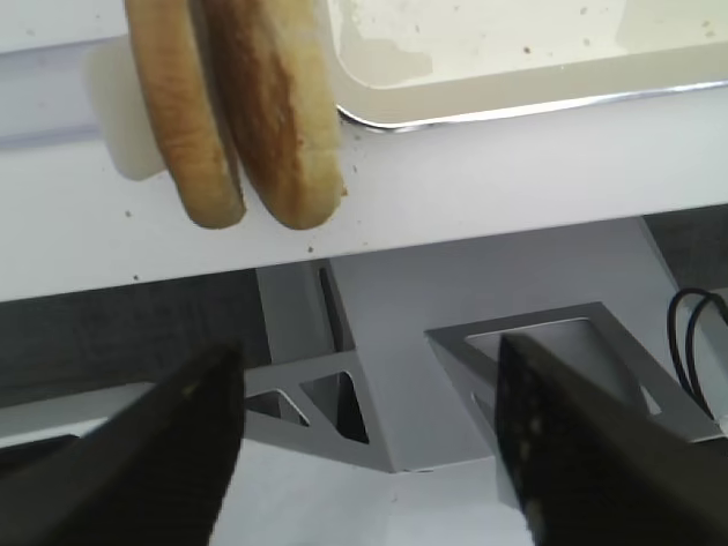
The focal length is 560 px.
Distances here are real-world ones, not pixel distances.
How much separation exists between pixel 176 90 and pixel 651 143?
0.199 m

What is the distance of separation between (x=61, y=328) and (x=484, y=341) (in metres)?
0.866

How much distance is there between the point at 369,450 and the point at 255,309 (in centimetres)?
68.4

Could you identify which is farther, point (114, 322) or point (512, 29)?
point (114, 322)

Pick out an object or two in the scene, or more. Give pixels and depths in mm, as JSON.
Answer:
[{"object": "bun halves", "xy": [234, 105], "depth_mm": 177}]

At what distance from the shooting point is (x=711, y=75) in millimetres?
203

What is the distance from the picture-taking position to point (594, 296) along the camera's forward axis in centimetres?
51.2

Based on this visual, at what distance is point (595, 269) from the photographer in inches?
20.99

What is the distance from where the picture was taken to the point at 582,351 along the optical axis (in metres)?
0.449

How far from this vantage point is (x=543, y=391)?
0.310 feet

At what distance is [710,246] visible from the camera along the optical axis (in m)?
1.107

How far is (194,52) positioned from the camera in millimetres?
125

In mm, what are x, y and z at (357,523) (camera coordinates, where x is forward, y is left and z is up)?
(401, 4, -172)

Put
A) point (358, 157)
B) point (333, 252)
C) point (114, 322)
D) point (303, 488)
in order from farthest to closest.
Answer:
point (114, 322), point (303, 488), point (333, 252), point (358, 157)

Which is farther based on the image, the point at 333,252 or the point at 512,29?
the point at 333,252

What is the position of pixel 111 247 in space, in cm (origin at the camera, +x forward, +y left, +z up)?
(24.1, 10.7, 1.1)

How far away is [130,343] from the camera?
42.17 inches

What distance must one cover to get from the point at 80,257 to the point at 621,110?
23.4 cm
